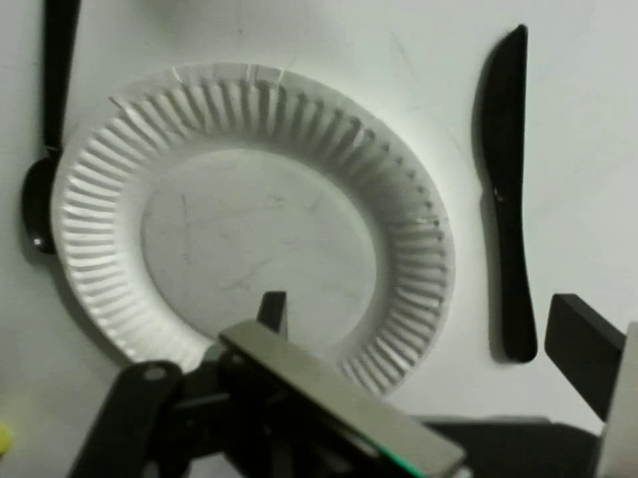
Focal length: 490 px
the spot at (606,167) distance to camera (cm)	23
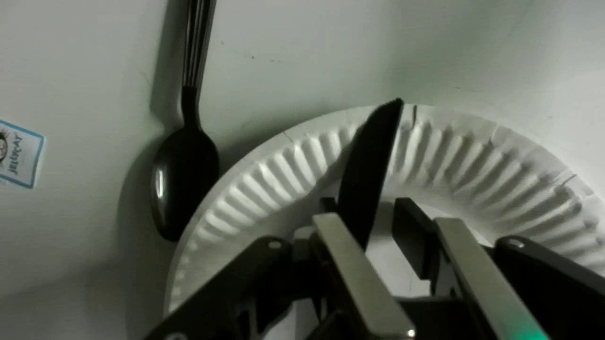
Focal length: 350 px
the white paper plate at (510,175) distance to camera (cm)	15
